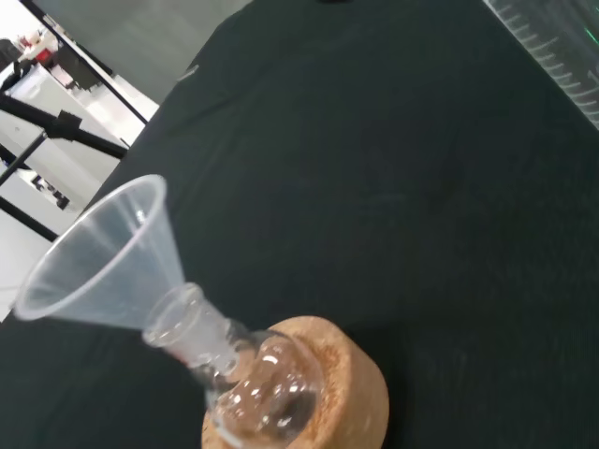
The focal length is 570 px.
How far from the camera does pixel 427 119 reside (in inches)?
14.48

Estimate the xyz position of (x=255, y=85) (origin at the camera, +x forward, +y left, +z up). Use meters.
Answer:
(0.629, 0.050, 0.154)

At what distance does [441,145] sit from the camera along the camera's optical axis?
1.113ft

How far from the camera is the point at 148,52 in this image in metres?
2.04

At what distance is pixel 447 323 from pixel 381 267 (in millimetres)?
59

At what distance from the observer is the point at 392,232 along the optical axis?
314 millimetres

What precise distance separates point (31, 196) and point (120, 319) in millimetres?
2531

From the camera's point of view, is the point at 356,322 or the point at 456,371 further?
the point at 356,322

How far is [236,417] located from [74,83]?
539.5 centimetres

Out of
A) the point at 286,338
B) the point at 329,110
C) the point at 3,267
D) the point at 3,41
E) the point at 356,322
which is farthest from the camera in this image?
the point at 3,41

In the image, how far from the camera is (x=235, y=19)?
2.965 ft

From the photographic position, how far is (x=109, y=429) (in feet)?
1.17

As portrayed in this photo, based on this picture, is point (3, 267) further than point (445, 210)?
Yes

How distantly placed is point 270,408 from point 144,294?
7.1 centimetres

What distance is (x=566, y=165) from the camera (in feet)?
0.88

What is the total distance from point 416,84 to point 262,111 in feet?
0.64

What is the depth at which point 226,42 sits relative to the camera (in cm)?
83.9

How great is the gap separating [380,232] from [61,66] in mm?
5212

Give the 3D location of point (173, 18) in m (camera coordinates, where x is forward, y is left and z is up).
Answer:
(1.889, 0.420, 0.681)

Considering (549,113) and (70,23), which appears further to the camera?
(70,23)

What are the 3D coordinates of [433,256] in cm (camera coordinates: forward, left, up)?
(28.2, -6.5, -1.6)

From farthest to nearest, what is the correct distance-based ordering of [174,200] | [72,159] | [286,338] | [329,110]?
[72,159] > [174,200] > [329,110] > [286,338]

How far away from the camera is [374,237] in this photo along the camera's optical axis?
0.32 meters
